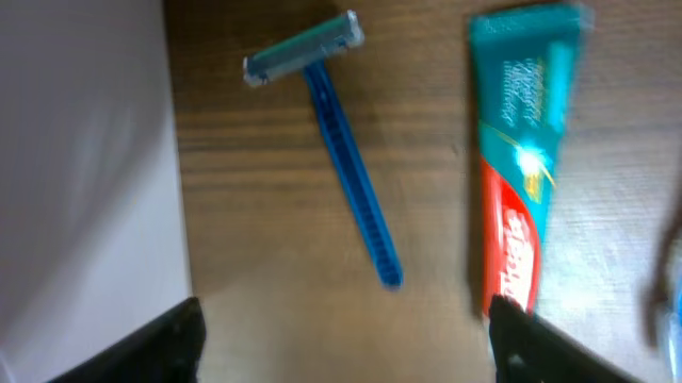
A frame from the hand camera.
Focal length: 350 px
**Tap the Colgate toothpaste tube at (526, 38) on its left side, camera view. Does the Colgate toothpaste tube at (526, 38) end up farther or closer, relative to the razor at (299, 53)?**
Farther.

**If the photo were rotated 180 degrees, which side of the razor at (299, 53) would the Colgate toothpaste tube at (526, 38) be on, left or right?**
Left.

